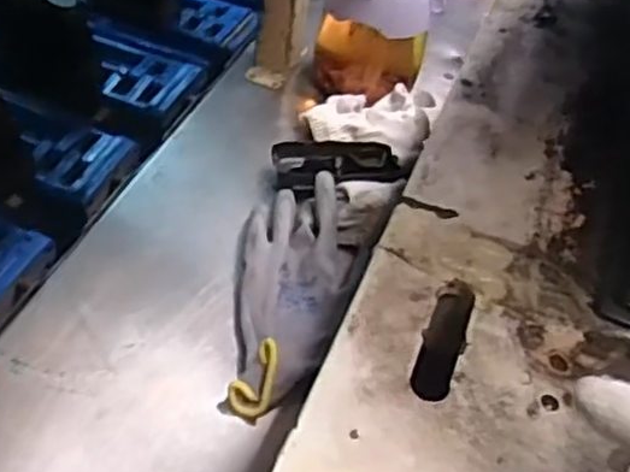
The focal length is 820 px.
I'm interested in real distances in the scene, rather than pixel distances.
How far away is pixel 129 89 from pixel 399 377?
517 millimetres

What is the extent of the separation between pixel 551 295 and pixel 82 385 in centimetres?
31.6

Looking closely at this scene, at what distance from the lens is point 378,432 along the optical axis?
397mm

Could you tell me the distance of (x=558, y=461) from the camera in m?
0.402

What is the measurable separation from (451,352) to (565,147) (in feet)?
0.691

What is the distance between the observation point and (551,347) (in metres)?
0.451

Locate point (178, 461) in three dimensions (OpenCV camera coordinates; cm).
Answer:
(-8.8, 14.2, 54.3)

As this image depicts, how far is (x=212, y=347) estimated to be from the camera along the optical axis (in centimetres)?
60.6

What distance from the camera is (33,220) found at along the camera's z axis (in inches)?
27.47

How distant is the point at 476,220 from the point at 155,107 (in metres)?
0.421

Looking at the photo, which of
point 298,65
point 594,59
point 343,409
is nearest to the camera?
point 343,409

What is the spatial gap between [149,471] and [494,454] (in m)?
0.237

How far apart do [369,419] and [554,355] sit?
113mm

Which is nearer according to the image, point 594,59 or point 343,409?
point 343,409

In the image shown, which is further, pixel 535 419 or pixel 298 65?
pixel 298 65

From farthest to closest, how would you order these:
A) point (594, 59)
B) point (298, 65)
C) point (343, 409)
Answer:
point (298, 65)
point (594, 59)
point (343, 409)

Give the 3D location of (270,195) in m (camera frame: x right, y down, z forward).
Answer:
(-0.039, -0.036, 0.701)

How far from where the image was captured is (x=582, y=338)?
45.7cm

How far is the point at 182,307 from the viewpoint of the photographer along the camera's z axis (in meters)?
0.627

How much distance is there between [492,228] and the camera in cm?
50.7

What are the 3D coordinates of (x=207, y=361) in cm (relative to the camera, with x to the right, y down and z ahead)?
(-7.8, 8.8, 59.8)

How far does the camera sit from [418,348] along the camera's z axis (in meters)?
0.435
